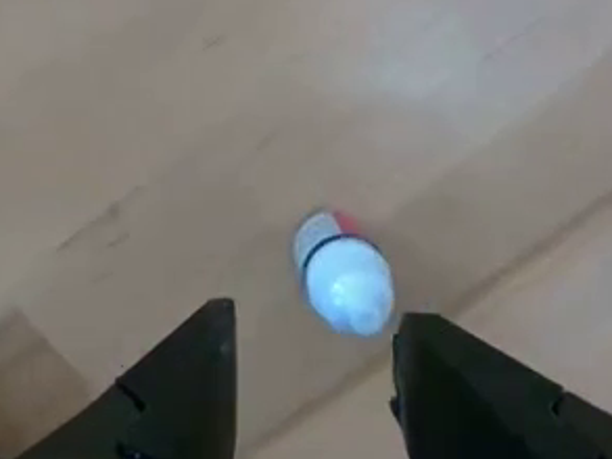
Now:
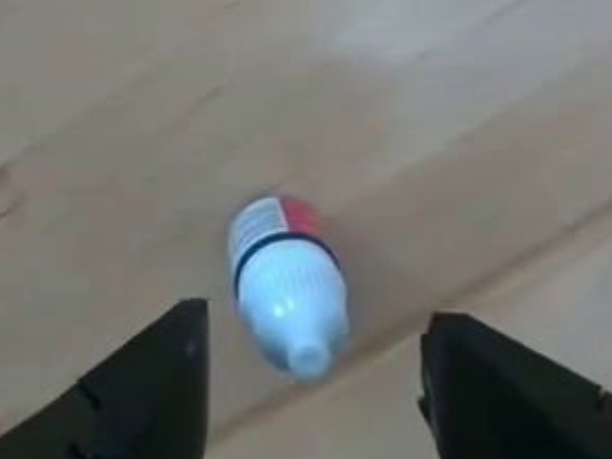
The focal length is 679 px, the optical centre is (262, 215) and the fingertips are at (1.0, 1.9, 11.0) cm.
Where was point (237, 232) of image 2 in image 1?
[299, 241]
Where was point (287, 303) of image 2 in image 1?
[343, 295]
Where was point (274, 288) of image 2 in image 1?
[332, 284]
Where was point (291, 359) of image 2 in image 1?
[355, 343]
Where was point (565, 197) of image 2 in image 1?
[570, 192]
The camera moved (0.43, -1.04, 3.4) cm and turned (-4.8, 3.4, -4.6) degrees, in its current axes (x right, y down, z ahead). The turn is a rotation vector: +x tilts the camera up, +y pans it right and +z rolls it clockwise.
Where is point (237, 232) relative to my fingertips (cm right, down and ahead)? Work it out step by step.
In image 1: (299, 241)
Lens distortion: small
Without the rotation = (299, 241) rotated by (4.8, -3.4, 4.6) degrees = (259, 185)
Shift in y = 185 − 232 = -47 px
Pixels from centre = 185 − 215 = -30 px
Depth = (focal length × move down − pixels from centre × move ahead) / shift = (679 × (-1.04) − (-30) × 3.4) / (-47) = (-706.16 − (-102)) / (-47) = -604.16 / (-47) = 12.9 cm
Right of the camera = (x − centre x) × depth / focal length = (237 − 262) × 12.9 / 679 = -0.5 cm
Down from the camera = (y − centre y) × depth / focal length = (232 − 215) × 12.9 / 679 = 0.3 cm
Offset = (right, down, depth) − fingertips = (-0.5, 0.3, 12.9) − (1.0, 1.9, 11.0) = (-1.5, -1.6, 1.9) cm
If I closed now, would that point be between the fingertips? no
